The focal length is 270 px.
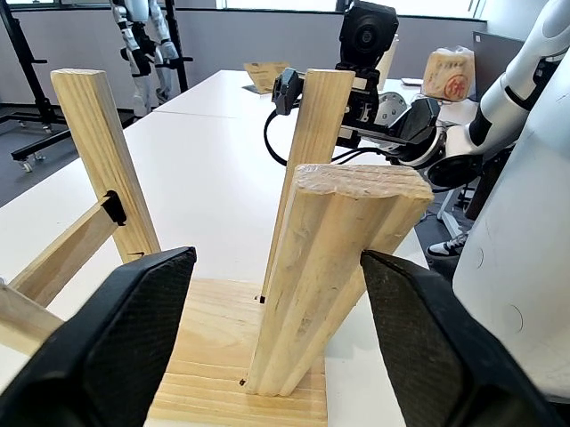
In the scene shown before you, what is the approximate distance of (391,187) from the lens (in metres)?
0.09

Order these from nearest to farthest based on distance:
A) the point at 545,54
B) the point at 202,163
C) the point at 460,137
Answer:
the point at 545,54 < the point at 460,137 < the point at 202,163

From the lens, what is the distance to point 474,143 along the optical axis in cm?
33.5

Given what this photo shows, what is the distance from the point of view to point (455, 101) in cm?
97.6

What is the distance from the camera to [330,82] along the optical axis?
159 mm

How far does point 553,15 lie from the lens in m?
0.24

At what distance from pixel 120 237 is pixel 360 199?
0.18 meters

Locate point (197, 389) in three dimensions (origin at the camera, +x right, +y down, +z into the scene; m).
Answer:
(-0.076, 0.135, 0.235)

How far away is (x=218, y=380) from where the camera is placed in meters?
0.24

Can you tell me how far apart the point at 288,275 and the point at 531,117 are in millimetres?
245

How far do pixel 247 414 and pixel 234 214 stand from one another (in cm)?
28.9

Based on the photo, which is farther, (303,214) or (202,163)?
(202,163)

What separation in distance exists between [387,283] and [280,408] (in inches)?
7.76

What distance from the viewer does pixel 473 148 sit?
0.34 m

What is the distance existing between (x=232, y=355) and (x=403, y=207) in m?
0.23

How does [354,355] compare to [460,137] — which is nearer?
[354,355]

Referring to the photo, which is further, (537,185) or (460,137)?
(460,137)

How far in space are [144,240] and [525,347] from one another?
0.29 meters

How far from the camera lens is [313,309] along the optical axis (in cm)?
13.1

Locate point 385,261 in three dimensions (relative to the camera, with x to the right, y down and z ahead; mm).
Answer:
(31, 9, 84)

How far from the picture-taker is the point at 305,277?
11.7 cm

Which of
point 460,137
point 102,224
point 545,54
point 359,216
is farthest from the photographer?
point 460,137

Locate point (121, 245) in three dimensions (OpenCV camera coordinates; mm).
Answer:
(-123, 10, 204)
